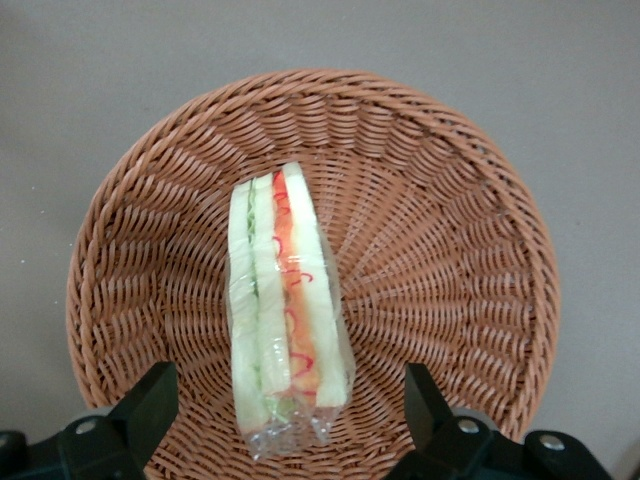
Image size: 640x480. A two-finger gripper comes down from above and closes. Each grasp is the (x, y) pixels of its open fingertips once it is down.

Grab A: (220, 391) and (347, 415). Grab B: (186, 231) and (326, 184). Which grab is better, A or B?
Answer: A

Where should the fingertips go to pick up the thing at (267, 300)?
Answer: [[216, 348], [352, 303]]

